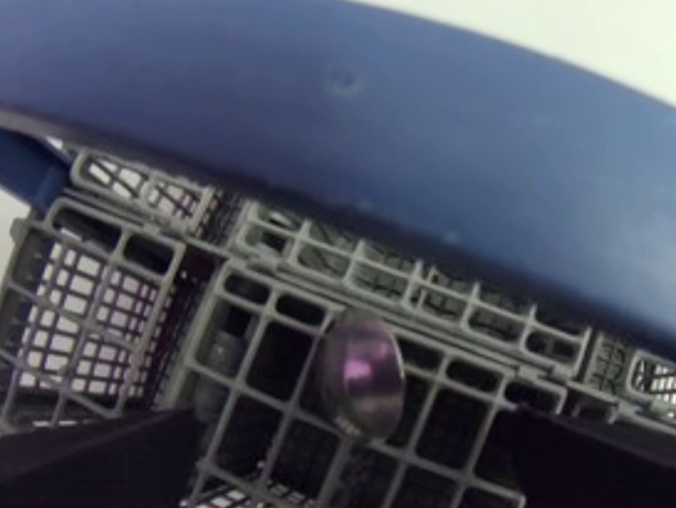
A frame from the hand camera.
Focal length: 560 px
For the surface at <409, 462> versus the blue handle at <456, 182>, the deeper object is the surface at <409, 462>.
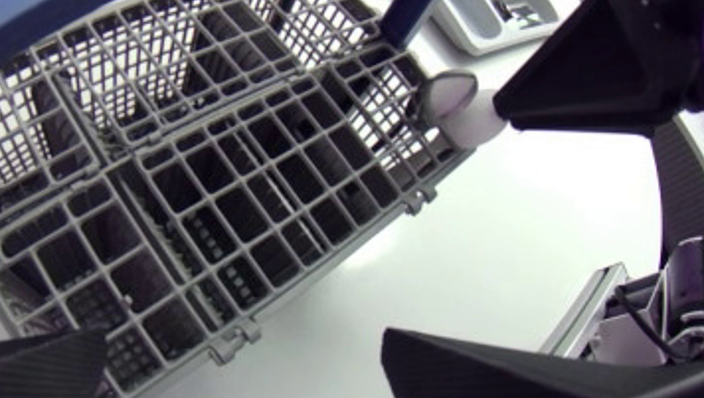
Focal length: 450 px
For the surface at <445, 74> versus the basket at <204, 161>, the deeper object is the surface at <445, 74>.
